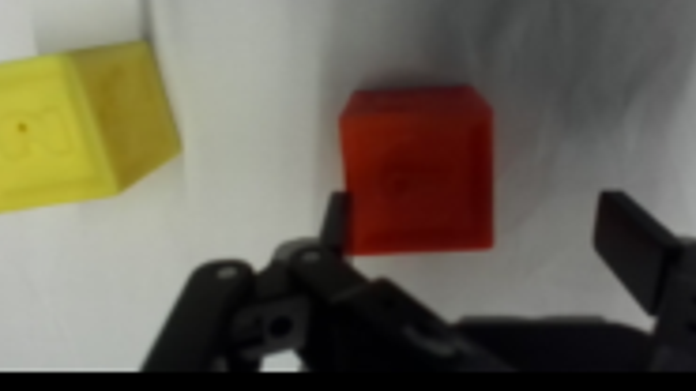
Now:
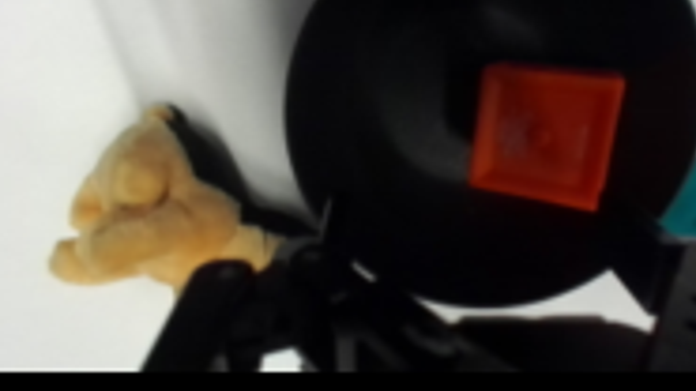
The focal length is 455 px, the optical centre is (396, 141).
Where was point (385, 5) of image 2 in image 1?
out of view
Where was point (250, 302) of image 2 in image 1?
on the gripper
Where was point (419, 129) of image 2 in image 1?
out of view
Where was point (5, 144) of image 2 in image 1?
out of view
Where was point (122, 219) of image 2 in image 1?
out of view
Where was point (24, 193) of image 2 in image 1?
out of view
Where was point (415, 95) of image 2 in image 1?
out of view
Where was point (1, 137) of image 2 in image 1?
out of view
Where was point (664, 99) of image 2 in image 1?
out of view
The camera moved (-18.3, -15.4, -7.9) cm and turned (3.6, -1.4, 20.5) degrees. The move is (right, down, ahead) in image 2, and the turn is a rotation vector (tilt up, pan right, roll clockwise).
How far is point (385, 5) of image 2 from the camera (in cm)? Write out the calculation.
In image 1: out of view, so can't triangulate
Estimated depth ≈ 21.8 cm
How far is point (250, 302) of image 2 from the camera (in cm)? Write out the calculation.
In image 1: it moves with the camera, so can't triangulate
Estimated depth ≈ 9.7 cm
